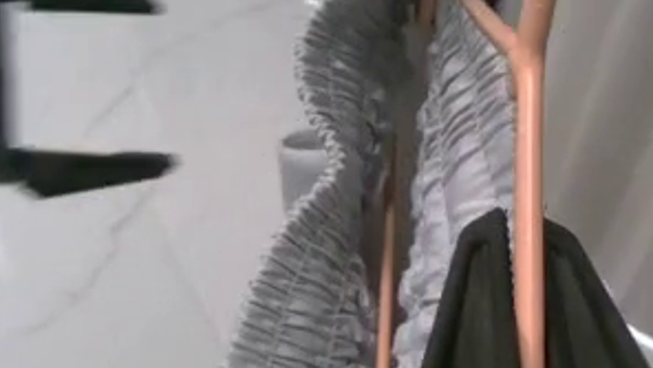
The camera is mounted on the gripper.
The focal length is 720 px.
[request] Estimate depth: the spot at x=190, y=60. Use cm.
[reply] Somewhere near 203.7 centimetres.
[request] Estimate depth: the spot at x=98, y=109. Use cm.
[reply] Somewhere near 185.7 centimetres.
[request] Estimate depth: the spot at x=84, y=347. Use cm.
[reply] Somewhere near 136.8 centimetres.
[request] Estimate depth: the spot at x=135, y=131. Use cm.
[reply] Somewhere near 181.1 centimetres.
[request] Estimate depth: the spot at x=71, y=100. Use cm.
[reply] Somewhere near 186.7 centimetres.
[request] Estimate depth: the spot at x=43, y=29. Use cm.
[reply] Somewhere near 206.8 centimetres.
